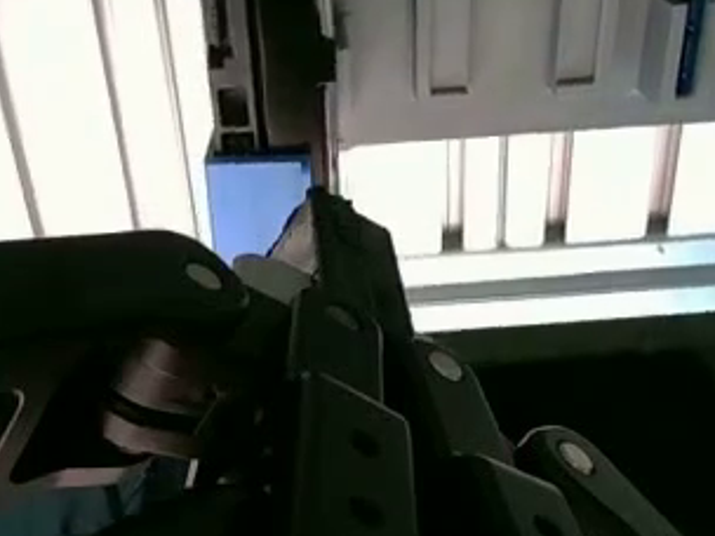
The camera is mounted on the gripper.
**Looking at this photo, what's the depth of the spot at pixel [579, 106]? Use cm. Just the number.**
33.9

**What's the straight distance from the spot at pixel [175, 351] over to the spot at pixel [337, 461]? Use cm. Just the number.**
2.7

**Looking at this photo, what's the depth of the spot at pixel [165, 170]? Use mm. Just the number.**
348

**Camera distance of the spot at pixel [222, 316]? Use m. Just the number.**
0.107

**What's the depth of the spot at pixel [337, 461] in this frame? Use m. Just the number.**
0.088

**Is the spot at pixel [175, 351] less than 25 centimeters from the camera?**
yes

